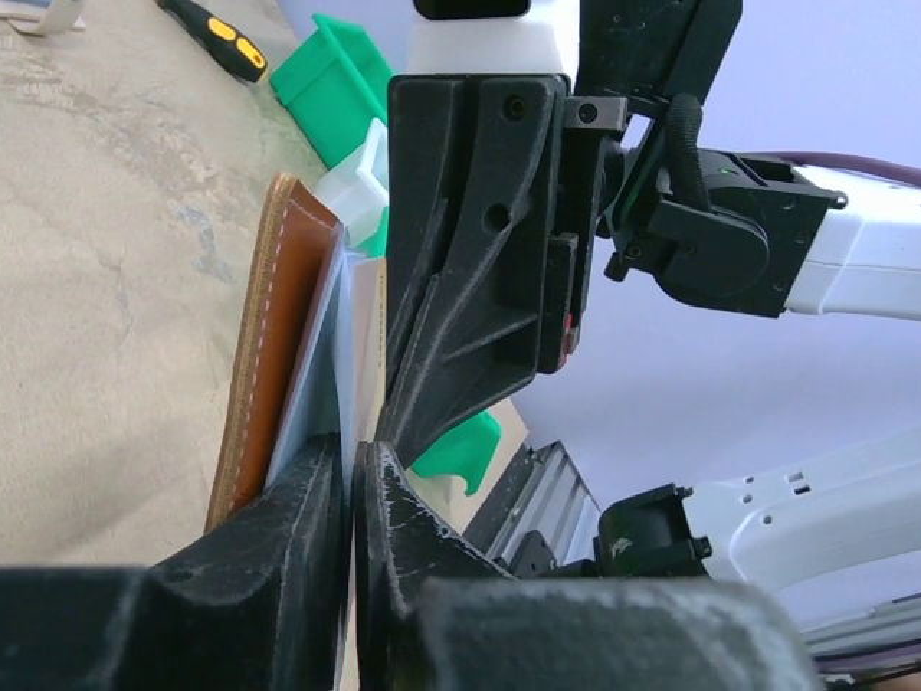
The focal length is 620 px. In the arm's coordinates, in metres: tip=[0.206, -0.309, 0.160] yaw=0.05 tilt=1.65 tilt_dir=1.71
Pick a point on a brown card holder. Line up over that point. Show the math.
Brown card holder: pixel (300, 229)
Spot straight below the gripper: (38, 636)
Error right in the picture ≈ -0.051 m (measured parallel to the ground, though from here the point appears right of the landing spot)
Error up in the picture ≈ -0.005 m (measured parallel to the ground, though from here the point appears above the landing spot)
Picture right, in the arm's axes = (cos(yaw), sin(yaw)) = (cos(0.05), sin(0.05)) = (0.999, 0.050)
Picture up, in the arm's axes = (-sin(yaw), cos(yaw)) = (-0.050, 0.999)
Move = error right · picture right + error up · picture up = -0.051 · (0.999, 0.050) + (-0.005) · (-0.050, 0.999) = (-0.051, -0.008) m
Target = tip + move = (0.206, -0.309) + (-0.051, -0.008) = (0.155, -0.317) m
Length of the move = √((-0.051)² + (-0.008)²) = 0.052 m
Already lined up (within 0.02 m)? 0.052 ≥ 0.02, so no
